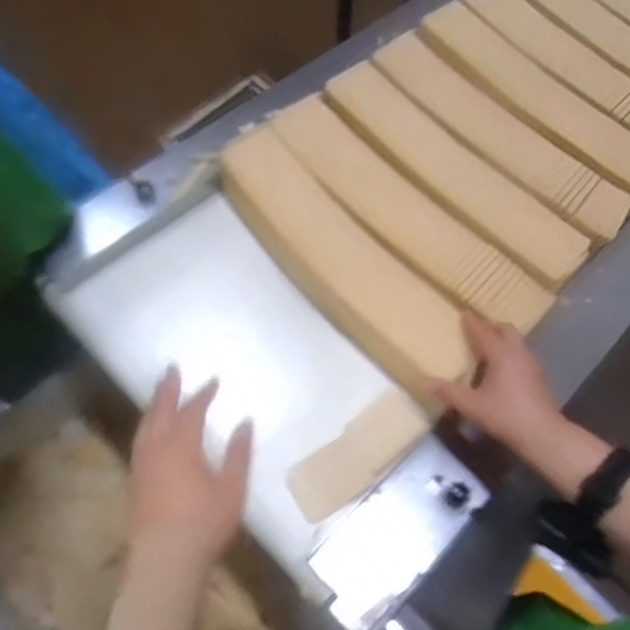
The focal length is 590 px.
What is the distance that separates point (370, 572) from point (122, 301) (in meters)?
0.383

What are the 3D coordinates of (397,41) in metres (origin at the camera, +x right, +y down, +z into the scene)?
(0.110, -0.361, 0.780)

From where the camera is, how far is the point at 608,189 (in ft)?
2.223

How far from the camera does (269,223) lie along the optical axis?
63.5 cm

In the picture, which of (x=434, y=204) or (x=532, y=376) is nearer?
(x=532, y=376)

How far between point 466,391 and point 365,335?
120mm

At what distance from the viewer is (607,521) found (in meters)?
0.440

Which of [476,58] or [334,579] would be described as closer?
[334,579]

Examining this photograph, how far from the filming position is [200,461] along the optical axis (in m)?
0.416

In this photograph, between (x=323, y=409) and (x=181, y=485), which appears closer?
(x=181, y=485)

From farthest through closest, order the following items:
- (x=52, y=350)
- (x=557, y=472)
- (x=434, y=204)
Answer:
1. (x=52, y=350)
2. (x=434, y=204)
3. (x=557, y=472)

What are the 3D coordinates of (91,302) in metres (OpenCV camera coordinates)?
(-0.240, -0.014, 0.646)

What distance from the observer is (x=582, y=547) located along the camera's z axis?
0.455 metres

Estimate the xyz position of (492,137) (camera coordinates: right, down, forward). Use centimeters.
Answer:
(21.4, -21.4, 70.4)

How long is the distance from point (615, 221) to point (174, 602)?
23.47 inches

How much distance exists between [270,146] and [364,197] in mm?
126

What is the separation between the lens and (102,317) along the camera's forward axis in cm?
64.3

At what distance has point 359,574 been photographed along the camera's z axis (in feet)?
1.745

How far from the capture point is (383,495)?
56.0 cm

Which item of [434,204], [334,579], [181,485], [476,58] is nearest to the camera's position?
[181,485]

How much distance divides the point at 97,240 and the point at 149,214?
64mm

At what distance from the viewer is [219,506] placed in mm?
397

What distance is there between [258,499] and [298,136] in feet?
1.332
